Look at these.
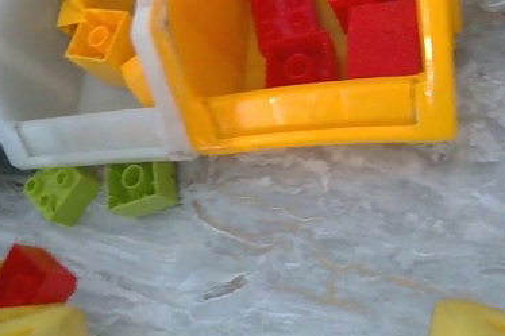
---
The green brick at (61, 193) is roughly 4 centimetres across.
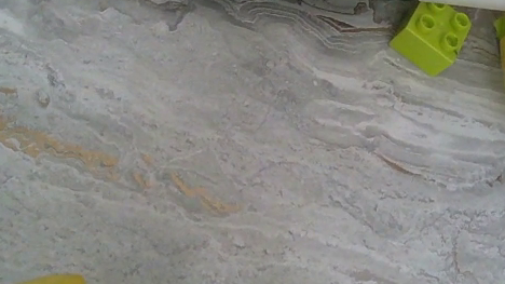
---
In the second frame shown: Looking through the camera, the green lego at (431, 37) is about 22 centimetres away.
